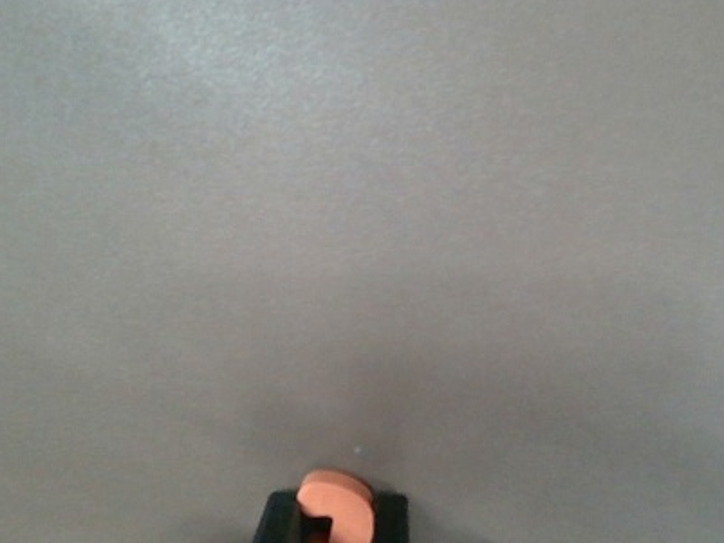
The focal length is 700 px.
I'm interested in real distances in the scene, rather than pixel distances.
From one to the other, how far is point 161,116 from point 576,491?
4.97 inches

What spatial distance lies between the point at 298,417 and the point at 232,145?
63 mm

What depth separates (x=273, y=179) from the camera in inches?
6.17

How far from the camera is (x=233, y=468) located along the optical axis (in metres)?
0.162

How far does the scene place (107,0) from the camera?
157 millimetres

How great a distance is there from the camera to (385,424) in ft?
0.520

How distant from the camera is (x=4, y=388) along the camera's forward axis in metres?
0.165

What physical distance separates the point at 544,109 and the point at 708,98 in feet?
0.115

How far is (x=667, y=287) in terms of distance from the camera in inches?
5.94

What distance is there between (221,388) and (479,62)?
93 mm

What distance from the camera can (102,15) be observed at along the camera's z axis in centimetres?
15.8

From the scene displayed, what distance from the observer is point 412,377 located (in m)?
0.157

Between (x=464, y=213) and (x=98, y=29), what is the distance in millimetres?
91

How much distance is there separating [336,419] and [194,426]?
33mm

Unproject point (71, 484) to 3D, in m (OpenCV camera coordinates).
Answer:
(-0.069, 0.050, 0.166)

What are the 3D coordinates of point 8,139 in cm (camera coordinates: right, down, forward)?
(-8.0, -3.0, 16.1)

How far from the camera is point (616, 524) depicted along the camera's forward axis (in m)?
0.156

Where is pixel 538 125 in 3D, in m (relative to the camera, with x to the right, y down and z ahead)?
(0.038, -0.032, 0.151)
